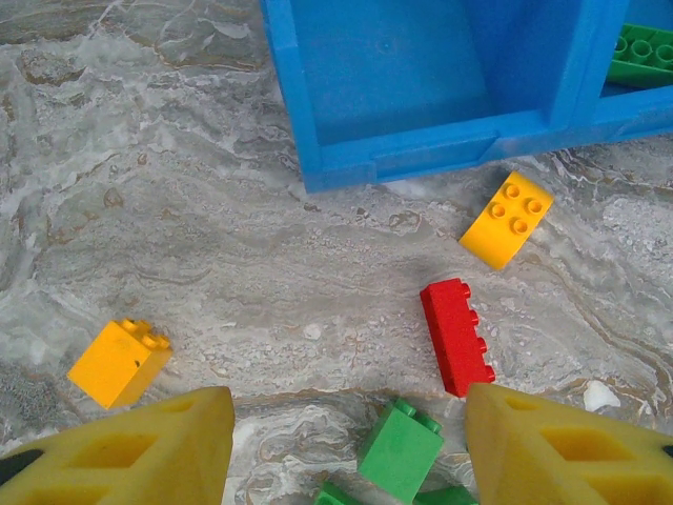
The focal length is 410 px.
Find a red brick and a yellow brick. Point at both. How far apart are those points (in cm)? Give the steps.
Red brick: at (457, 336), depth ~ 22.9 cm
Yellow brick: at (507, 219), depth ~ 25.6 cm
Offset across the image ~ 7.7 cm
Depth offset = 25.6 - 22.9 = 2.7 cm
Total distance = sqrt(offset across the image**2 + depth offset**2) = sqrt(7.7**2 + 2.7**2) = 8.2 cm
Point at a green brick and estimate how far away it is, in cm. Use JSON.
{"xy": [400, 450], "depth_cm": 21.6}
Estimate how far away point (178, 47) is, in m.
0.312
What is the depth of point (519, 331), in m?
0.259
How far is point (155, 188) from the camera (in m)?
0.287
